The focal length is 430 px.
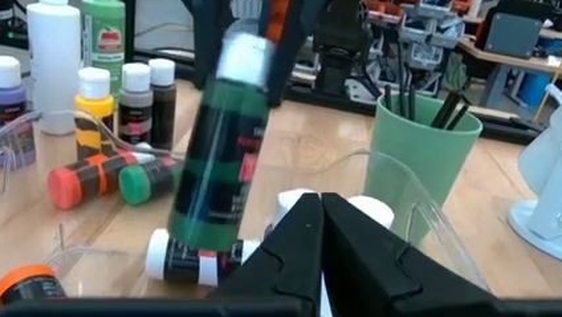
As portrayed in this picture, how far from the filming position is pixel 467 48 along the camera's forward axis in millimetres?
2037

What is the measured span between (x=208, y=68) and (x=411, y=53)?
2.050 meters

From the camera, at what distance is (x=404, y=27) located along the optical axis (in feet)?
6.818

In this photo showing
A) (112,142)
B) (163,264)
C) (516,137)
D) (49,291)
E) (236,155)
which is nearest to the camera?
(236,155)

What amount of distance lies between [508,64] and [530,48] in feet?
0.418

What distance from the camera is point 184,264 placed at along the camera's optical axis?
29.0 cm

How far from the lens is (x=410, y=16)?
6.743 feet

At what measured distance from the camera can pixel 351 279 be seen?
0.077 meters

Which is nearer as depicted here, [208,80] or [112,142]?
[208,80]

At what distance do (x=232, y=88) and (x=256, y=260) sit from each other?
0.433 ft

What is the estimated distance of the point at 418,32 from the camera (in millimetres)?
2045

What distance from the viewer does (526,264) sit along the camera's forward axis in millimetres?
404

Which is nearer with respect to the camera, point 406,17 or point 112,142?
point 112,142

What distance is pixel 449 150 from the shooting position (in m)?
0.330

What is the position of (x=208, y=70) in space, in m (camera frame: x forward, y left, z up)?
(0.199, 0.034, 0.041)

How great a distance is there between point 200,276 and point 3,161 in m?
0.251

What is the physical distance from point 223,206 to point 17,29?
2.423 feet

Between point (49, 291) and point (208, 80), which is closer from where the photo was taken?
point (208, 80)

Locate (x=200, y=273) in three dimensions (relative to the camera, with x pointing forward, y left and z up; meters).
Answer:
(0.292, 0.054, -0.077)

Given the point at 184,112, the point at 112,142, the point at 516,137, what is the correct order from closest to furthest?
the point at 112,142 → the point at 184,112 → the point at 516,137

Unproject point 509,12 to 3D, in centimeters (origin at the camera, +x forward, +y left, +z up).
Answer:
(189.3, -102.1, 65.2)

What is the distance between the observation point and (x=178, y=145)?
50.3 cm

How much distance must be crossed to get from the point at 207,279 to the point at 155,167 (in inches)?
5.45
